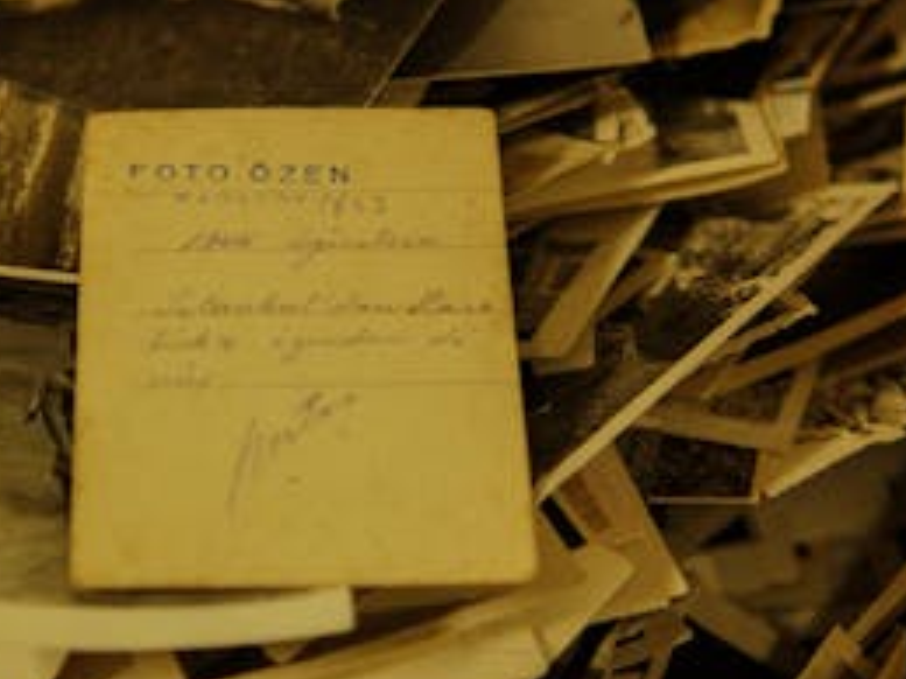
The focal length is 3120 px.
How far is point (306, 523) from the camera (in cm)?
52.3
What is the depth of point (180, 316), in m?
0.54
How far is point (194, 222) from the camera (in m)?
0.55
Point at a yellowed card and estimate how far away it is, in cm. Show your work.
Position in the image: (295, 351)
Endpoints: (264, 110), (327, 582)
Size in the image = √((327 − 264)² + (582 − 110)²) = 476 px
Actual size ≈ 8.2 cm
Distance from the camera = focal length × actual size / size in the image = 3120 × 8.2 / 476 = 53.7 cm
